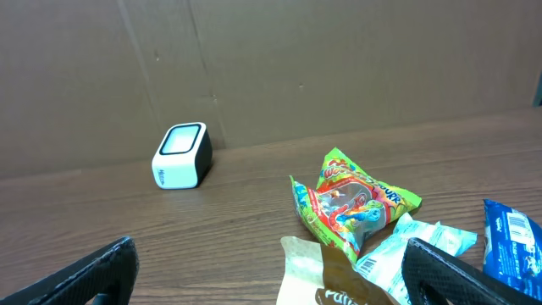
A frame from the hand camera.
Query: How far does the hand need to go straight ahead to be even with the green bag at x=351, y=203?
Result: 19.6 centimetres or so.
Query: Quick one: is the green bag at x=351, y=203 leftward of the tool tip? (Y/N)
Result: N
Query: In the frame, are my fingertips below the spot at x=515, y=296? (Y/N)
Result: N.
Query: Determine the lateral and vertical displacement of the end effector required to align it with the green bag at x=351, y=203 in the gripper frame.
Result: You'd move 9.6 centimetres right and 11.8 centimetres down.
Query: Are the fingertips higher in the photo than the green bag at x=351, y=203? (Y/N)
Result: N.
